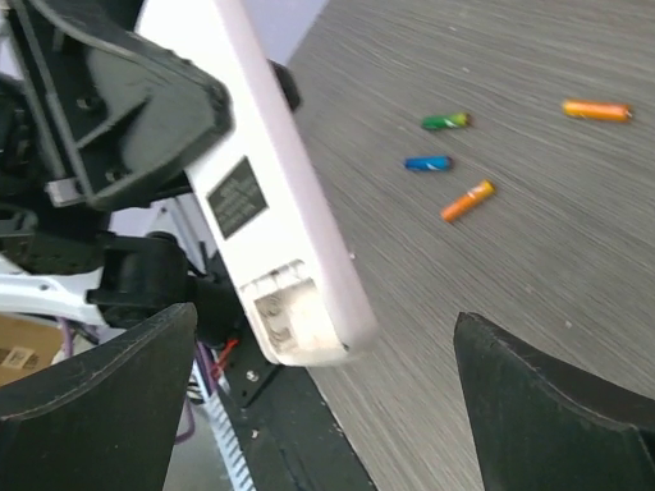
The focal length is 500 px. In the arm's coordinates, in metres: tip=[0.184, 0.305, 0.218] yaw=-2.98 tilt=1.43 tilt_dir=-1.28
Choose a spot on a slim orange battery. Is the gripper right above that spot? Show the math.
Slim orange battery: pixel (482, 191)
Spot straight below the gripper: (323, 318)
Error right in the image ≈ -0.024 m (measured in the arm's xy plane; from this camera angle, the point appears right of the landing spot)
Error up in the image ≈ 0.162 m
Image right, in the arm's axes = (cos(yaw), sin(yaw)) = (cos(-2.98), sin(-2.98)) = (-0.987, -0.161)
Image up, in the arm's axes = (-sin(yaw), cos(yaw)) = (0.161, -0.987)
Move = error right · image right + error up · image up = -0.024 · (-0.987, -0.161) + 0.162 · (0.161, -0.987) = (0.050, -0.156) m
Target = tip + move = (0.184, 0.305) + (0.050, -0.156) = (0.234, 0.149) m
Length of the move = √(0.050² + (-0.156)²) = 0.164 m
Lined up (within 0.02 m)? 0.164 ≥ 0.02, so no
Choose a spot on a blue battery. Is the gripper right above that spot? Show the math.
Blue battery: pixel (426, 163)
Spot straight below the gripper: (323, 318)
Error right in the image ≈ -0.066 m (measured in the arm's xy plane; from this camera angle, the point appears right of the landing spot)
Error up in the image ≈ 0.209 m
Image right, in the arm's axes = (cos(yaw), sin(yaw)) = (cos(-2.98), sin(-2.98)) = (-0.987, -0.161)
Image up, in the arm's axes = (-sin(yaw), cos(yaw)) = (0.161, -0.987)
Move = error right · image right + error up · image up = -0.066 · (-0.987, -0.161) + 0.209 · (0.161, -0.987) = (0.099, -0.196) m
Target = tip + move = (0.184, 0.305) + (0.099, -0.196) = (0.283, 0.109) m
Length of the move = √(0.099² + (-0.196)²) = 0.220 m
Lined up (within 0.02 m)? 0.220 ≥ 0.02, so no
